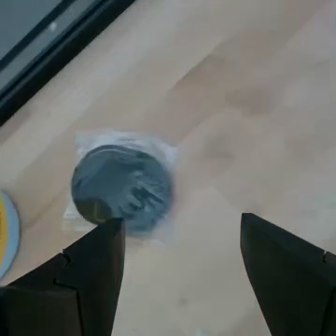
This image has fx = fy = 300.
Tell me the sideways distance I'd have to cover to line up with the round grey jar at <122, 185>.
Answer: Left 3.7 cm.
distance from camera to the round grey jar at <122, 185>?
Answer: ~27.0 cm.
